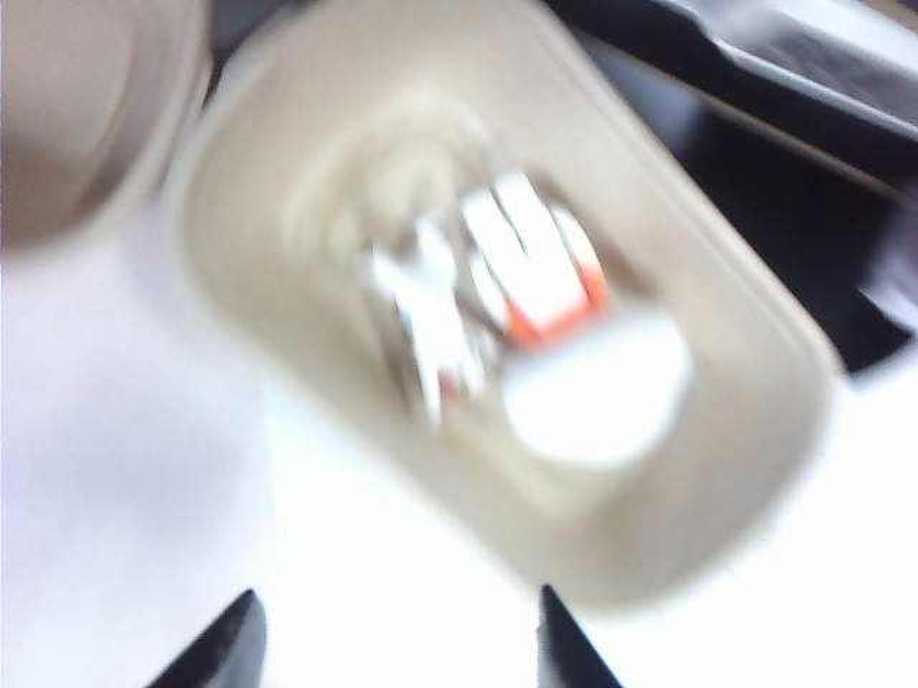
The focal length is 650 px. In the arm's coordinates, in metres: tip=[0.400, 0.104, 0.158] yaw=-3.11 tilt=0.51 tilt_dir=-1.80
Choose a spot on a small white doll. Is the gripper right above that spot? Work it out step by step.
Small white doll: at (425, 323)
Going straight down, the gripper lands at: (395, 462)
Error right in the image ≈ 0.009 m
Error up in the image ≈ 0.038 m
Image right, in the arm's axes = (cos(yaw), sin(yaw)) = (cos(-3.11), sin(-3.11)) = (-1.000, -0.032)
Image up, in the arm's axes = (-sin(yaw), cos(yaw)) = (0.032, -1.000)
Move = error right × image right + error up × image up = 0.009 × (-1.000, -0.032) + 0.038 × (0.032, -1.000) = (-0.008, -0.038) m
Target = tip + move = (0.400, 0.104) + (-0.008, -0.038) = (0.392, 0.066) m
Distance to move = √((-0.008)² + (-0.038)²) = 0.039 m
Lined up (within 0.02 m)? 0.039 ≥ 0.02, so no
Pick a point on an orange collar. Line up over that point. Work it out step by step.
Orange collar: at (551, 327)
Going straight down, the gripper lands at: (395, 462)
Error right in the image ≈ 0.047 m
Error up in the image ≈ 0.037 m
Image right, in the arm's axes = (cos(yaw), sin(yaw)) = (cos(-3.11), sin(-3.11)) = (-1.000, -0.032)
Image up, in the arm's axes = (-sin(yaw), cos(yaw)) = (0.032, -1.000)
Move = error right × image right + error up × image up = 0.047 × (-1.000, -0.032) + 0.037 × (0.032, -1.000) = (-0.046, -0.039) m
Target = tip + move = (0.400, 0.104) + (-0.046, -0.039) = (0.354, 0.065) m
Distance to move = √((-0.046)² + (-0.039)²) = 0.060 m
Lined up before the move (within 0.02 m)? 0.060 ≥ 0.02, so no
